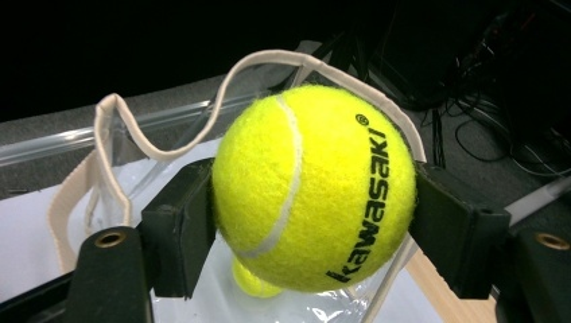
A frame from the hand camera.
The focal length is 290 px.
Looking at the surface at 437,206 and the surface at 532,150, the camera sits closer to the surface at 437,206.
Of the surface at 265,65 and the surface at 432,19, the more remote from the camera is the surface at 432,19.
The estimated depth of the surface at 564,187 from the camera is 1.25 m.
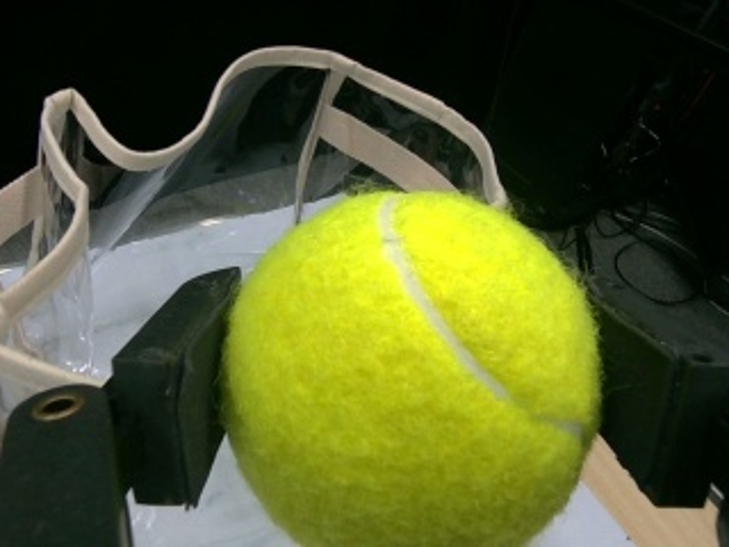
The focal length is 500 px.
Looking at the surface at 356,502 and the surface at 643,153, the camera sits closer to the surface at 356,502.
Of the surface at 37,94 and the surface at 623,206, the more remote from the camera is the surface at 623,206.
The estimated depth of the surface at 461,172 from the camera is 0.32 m.
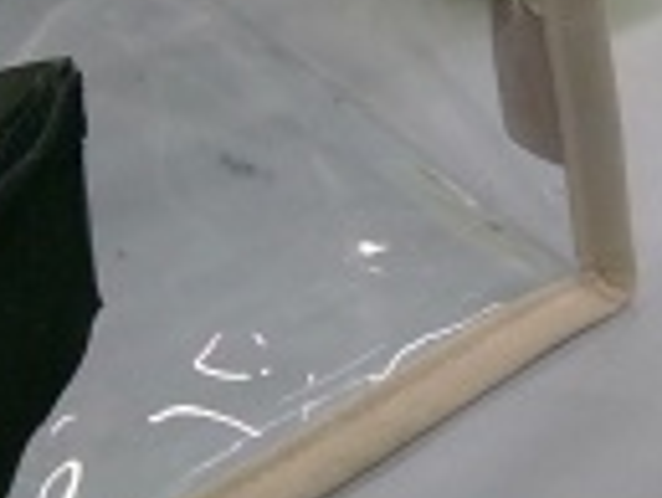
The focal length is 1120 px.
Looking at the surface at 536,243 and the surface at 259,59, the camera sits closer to the surface at 536,243.
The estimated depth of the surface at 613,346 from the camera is 0.21 m.
